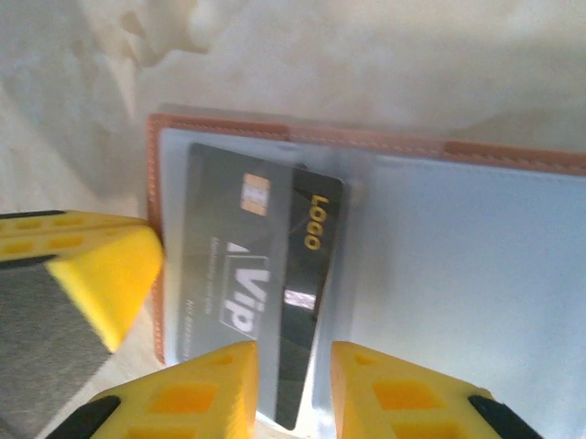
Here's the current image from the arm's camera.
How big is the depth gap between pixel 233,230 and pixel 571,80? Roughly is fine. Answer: It's 4 cm farther away.
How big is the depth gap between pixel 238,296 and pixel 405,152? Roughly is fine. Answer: It's 3 cm farther away.
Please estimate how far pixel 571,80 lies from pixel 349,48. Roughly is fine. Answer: 5 cm or so.
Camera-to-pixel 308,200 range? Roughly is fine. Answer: About 10 cm from the camera.
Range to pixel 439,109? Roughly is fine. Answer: About 9 cm.
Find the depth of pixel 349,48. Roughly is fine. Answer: About 9 cm.
